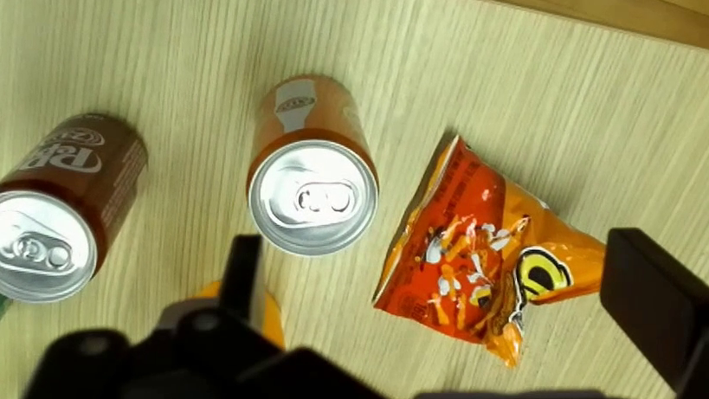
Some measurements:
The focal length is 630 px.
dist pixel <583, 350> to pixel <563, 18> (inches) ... 8.7
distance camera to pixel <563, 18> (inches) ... 13.6
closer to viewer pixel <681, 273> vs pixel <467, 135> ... pixel <681, 273>
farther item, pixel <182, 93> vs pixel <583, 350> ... pixel <583, 350>
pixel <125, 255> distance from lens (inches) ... 15.0
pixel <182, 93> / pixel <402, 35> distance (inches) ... 4.9
